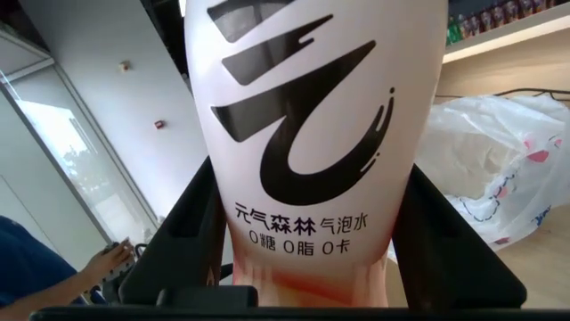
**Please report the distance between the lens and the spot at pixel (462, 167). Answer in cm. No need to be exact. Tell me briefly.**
The distance between the lens and the spot at pixel (462, 167) is 50 cm.

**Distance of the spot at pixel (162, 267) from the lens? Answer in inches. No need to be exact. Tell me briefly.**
The spot at pixel (162, 267) is at a depth of 3 in.

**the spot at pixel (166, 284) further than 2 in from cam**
Yes

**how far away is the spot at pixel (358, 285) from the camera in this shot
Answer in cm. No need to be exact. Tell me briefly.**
The spot at pixel (358, 285) has a depth from the camera of 9 cm.

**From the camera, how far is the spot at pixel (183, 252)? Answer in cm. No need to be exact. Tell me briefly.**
The camera is separated from the spot at pixel (183, 252) by 7 cm.

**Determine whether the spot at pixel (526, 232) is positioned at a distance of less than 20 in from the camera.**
Yes

